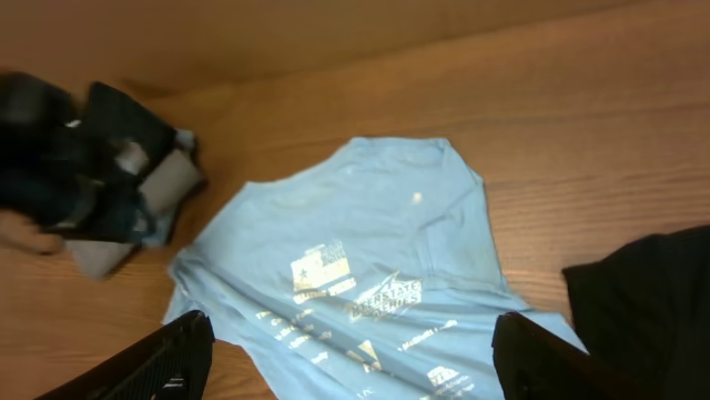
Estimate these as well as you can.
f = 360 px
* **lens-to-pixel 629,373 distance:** 37.4 centimeters.
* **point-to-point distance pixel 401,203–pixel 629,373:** 32.0 centimeters.
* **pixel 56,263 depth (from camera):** 76.3 centimeters.
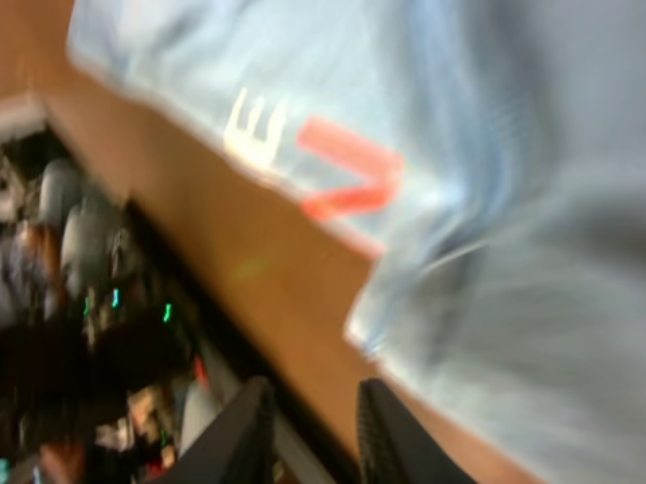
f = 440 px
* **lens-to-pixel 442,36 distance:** 10.8 centimeters.
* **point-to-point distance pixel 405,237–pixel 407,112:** 4.0 centimeters.
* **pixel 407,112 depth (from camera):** 12.6 centimeters.
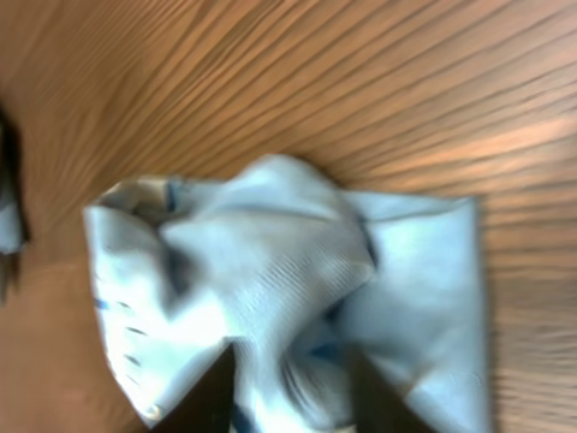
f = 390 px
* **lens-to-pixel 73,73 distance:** 33.7 centimeters.
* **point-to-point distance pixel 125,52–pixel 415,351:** 27.3 centimeters.
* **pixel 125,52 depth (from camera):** 28.2 centimeters.
